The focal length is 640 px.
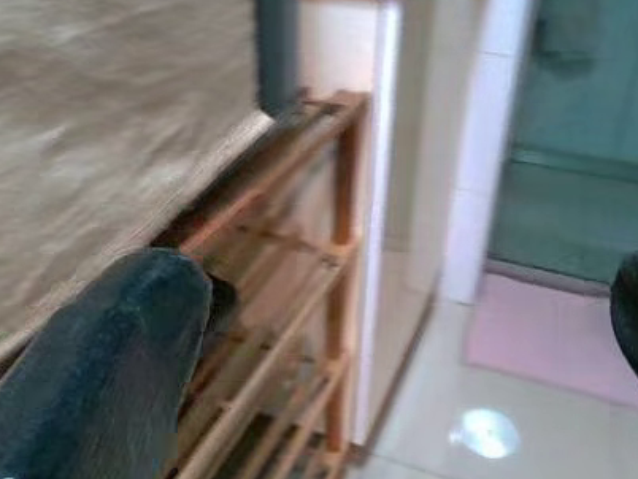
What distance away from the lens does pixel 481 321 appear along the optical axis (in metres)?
1.196

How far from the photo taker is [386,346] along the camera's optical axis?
92.6cm

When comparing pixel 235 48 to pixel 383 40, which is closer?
pixel 235 48

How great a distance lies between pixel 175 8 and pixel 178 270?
0.292 m

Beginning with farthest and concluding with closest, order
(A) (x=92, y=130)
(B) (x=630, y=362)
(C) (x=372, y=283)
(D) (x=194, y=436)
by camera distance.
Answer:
(C) (x=372, y=283) > (D) (x=194, y=436) > (A) (x=92, y=130) > (B) (x=630, y=362)

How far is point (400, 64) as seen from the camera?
2.157 feet

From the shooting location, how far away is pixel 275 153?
1.728 feet

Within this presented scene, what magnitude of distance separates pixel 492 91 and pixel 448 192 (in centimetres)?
18.4

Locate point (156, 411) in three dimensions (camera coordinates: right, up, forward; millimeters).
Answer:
(-21, -23, 85)

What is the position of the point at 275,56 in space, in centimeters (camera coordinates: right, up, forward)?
(-3.2, 14.0, 48.3)

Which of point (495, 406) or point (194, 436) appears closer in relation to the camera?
point (194, 436)

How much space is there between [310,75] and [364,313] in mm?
312

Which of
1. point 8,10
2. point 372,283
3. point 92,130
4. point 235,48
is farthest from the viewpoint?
point 372,283

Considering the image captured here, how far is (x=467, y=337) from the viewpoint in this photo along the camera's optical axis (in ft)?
3.799

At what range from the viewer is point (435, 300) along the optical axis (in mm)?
1231

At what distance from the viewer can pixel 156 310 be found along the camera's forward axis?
8.3cm

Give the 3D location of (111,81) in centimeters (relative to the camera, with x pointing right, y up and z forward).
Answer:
(-10.0, 7.7, 31.3)

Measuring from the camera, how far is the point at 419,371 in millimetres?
1085

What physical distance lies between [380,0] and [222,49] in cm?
26.5

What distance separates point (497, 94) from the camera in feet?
3.394

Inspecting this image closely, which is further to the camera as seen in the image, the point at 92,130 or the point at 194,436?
the point at 194,436

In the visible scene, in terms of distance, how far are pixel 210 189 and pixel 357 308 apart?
0.400m
